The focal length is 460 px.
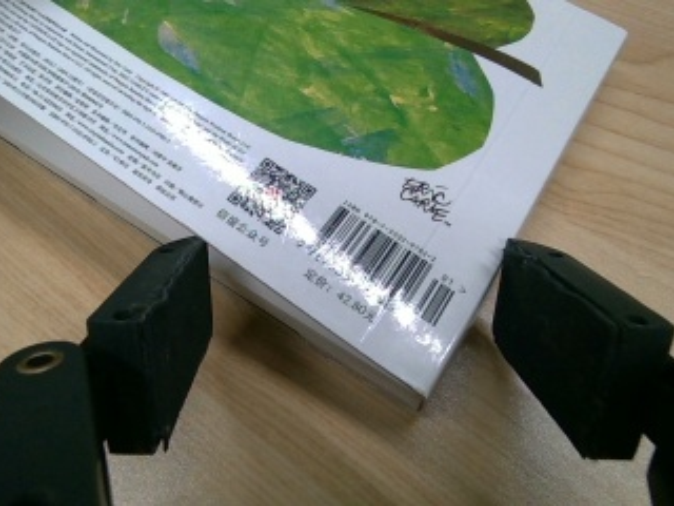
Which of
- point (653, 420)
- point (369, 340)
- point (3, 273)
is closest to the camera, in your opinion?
point (653, 420)

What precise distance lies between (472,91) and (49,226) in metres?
0.122

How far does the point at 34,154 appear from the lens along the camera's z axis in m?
0.135

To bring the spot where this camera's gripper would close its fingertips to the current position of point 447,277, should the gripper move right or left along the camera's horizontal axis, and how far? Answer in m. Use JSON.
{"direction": "right", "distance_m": 0.019}

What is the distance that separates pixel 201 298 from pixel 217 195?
0.028 m

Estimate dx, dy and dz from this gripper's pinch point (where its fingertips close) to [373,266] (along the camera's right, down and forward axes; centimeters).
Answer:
(0.4, -0.4, -1.5)

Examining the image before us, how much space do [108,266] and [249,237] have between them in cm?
5.2

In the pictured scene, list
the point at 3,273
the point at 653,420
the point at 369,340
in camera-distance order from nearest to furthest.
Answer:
the point at 653,420
the point at 369,340
the point at 3,273

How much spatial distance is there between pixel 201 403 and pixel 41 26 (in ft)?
0.344

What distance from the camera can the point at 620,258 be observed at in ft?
0.391

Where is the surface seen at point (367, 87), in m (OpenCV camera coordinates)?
(0.008, -0.042, 0.117)

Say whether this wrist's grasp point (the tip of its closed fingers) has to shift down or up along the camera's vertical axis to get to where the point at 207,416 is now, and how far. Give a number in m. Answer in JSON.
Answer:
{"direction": "down", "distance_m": 0.030}

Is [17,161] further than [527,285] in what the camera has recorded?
Yes

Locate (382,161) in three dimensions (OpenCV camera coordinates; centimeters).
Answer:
(1.1, -2.2, 10.9)

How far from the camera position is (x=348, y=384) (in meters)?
0.104

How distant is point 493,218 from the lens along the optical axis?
10.6 cm

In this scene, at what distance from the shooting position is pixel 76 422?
4.9 cm

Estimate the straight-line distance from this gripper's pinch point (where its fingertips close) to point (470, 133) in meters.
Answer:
0.047

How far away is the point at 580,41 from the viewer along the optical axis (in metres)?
0.134

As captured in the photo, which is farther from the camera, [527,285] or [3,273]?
[3,273]

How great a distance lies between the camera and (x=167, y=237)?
103 millimetres

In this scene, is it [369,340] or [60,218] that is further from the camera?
[60,218]

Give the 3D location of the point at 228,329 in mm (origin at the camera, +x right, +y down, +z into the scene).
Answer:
(-26, 19, 110)

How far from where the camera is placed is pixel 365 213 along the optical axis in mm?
103

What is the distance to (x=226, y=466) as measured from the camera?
0.095 m

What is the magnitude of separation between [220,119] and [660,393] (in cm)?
9.9
